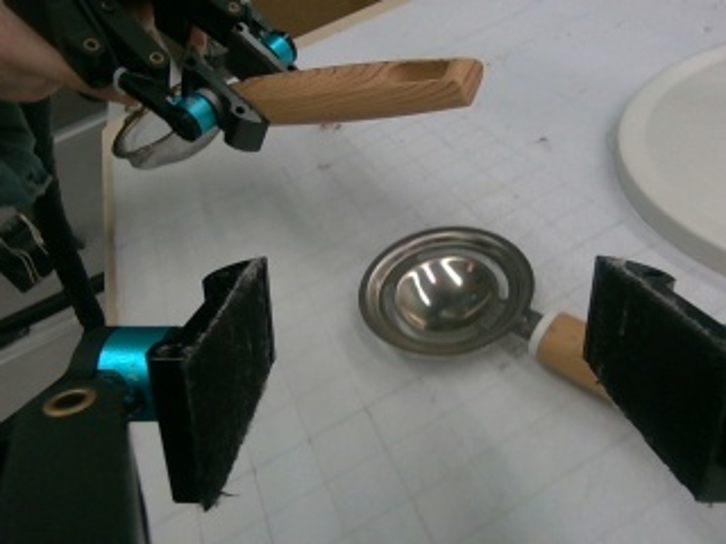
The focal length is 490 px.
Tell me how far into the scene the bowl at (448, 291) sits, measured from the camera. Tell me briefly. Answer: Close to 208 mm.
